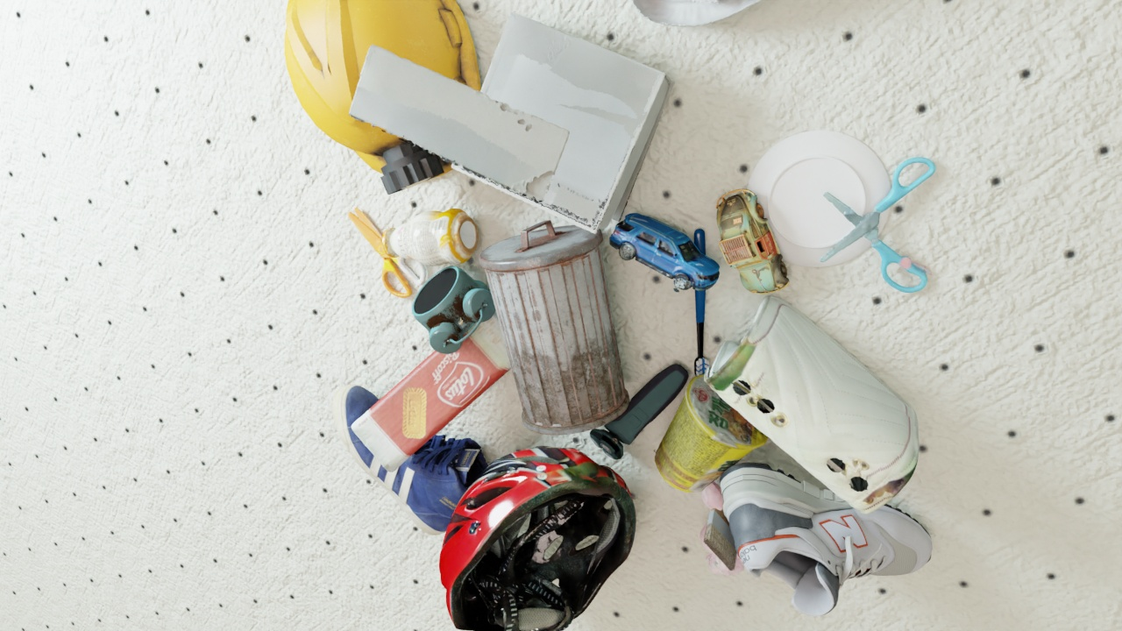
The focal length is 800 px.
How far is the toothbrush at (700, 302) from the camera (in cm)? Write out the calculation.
Opposite edges: (700, 228), (701, 374)
True size parallel to the image plane ≈ 15.6 cm
Apparent size = √((701 - 700)² + (374 - 228)²) = 146 px
Depth = focal length · true size / apparent size = 800 · 15.6 / 146 = 85.5 cm
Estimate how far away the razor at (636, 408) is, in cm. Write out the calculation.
Opposite edges: (683, 366), (600, 448)
True size parallel to the image plane ≈ 13.3 cm
Apparent size = √((683 - 600)² + (448 - 366)²) = 117 px
Depth = focal length · true size / apparent size = 800 · 13.3 / 117 = 90.9 cm
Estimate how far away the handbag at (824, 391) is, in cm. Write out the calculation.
Opposite edges: (725, 341), (902, 489)
True size parallel to the image plane ≈ 22.6 cm
Apparent size = √((902 - 725)² + (489 - 341)²) = 231 px
Depth = focal length · true size / apparent size = 800 · 22.6 / 231 = 78.3 cm
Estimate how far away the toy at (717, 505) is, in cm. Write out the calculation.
Opposite edges: (703, 488), (728, 575)
True size parallel to the image plane ≈ 10.3 cm
Apparent size = √((728 - 703)² + (575 - 488)²) = 91 px
Depth = focal length · true size / apparent size = 800 · 10.3 / 91 = 90.5 cm
